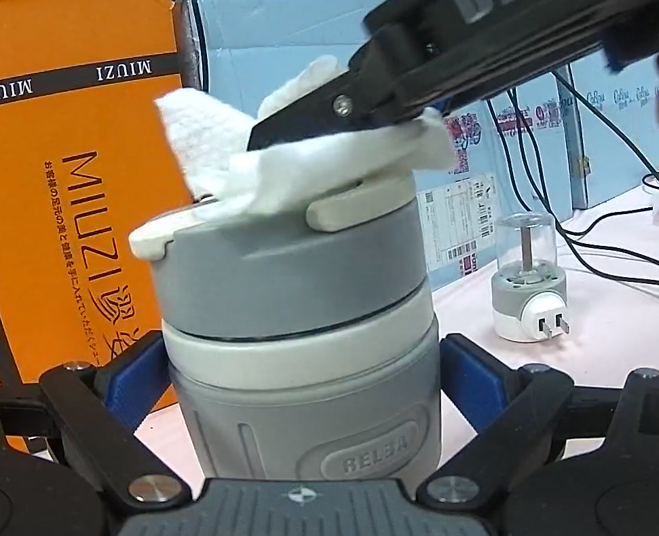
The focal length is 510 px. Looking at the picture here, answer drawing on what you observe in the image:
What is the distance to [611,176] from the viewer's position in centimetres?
67.7

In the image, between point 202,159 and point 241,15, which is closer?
point 202,159

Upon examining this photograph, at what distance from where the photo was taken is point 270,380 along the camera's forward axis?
110 mm

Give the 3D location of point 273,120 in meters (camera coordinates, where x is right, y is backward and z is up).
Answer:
(-0.015, -0.134, 0.040)

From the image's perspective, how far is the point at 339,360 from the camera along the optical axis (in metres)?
0.11

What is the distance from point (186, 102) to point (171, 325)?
0.07 m

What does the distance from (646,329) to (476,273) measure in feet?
0.69

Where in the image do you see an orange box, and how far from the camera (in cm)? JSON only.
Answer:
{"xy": [31, 198], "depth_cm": 26.1}

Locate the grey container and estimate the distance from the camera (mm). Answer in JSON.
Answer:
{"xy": [303, 354], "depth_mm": 109}

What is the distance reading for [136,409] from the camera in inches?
4.35

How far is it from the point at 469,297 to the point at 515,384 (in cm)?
34.8

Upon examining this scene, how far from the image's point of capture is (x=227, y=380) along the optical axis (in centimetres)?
11.2

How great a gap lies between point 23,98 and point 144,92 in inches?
3.09

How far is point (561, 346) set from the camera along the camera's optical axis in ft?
1.05

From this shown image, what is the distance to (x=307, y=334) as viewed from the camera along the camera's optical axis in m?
0.11

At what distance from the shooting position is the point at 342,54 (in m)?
0.39

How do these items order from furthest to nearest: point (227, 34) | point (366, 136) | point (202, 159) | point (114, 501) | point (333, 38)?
point (333, 38) → point (227, 34) → point (202, 159) → point (366, 136) → point (114, 501)

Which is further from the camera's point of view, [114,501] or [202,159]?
[202,159]

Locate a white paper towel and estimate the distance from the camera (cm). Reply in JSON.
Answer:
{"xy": [296, 164], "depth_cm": 10.2}

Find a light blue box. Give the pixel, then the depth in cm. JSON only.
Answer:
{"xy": [289, 48], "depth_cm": 36.1}

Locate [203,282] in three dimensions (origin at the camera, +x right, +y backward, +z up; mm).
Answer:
(-27, -109, -3)
